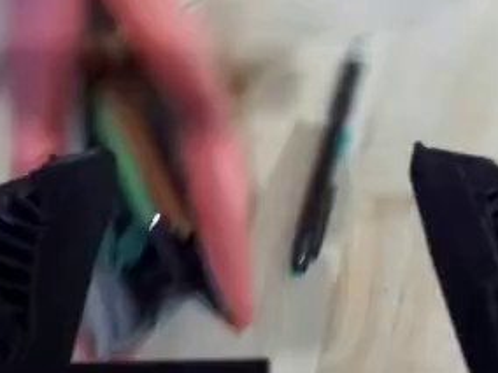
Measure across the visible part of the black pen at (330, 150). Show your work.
True size ≈ 13.8 cm
Endpoints: (300, 273), (356, 47)
Size in the image = √((356 − 300)² + (273 − 47)²) = 233 px
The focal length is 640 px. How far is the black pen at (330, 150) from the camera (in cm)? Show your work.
Depth = focal length × true size ÷ size in the image = 640 × 13.8 ÷ 233 = 37.9 cm
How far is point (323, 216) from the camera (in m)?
0.381
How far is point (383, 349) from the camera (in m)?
0.410
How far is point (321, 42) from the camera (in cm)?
36.9
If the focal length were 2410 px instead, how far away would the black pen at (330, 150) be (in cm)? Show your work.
Depth = focal length × true size ÷ size in the image = 2410 × 13.8 ÷ 233 = 142.7 cm
